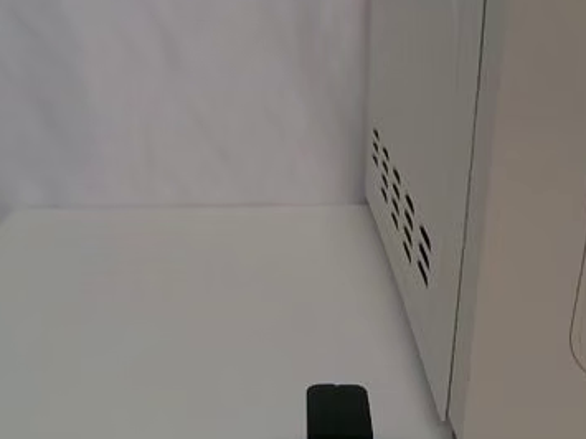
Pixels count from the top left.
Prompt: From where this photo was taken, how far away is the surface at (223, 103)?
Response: 51.2 cm.

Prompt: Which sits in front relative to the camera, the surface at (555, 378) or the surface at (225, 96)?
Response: The surface at (555, 378).

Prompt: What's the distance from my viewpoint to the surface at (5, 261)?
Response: 46.4 cm.

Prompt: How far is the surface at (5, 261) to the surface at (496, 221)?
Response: 36.1 cm.

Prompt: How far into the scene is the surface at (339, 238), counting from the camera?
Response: 49.3 cm.

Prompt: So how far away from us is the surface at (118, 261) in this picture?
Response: 46.3 cm.

